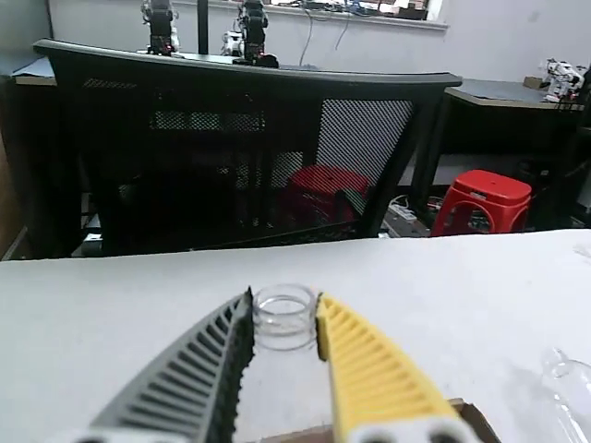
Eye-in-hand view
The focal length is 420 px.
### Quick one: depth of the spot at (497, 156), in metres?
2.091 metres.

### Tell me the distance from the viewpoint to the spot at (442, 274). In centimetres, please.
45.5 centimetres.

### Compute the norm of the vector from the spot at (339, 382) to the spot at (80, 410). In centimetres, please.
24.7 centimetres.

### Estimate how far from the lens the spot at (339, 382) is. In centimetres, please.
9.3 centimetres.

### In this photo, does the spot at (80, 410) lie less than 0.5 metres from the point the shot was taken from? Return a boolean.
True

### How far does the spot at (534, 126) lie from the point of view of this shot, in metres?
2.038 metres.

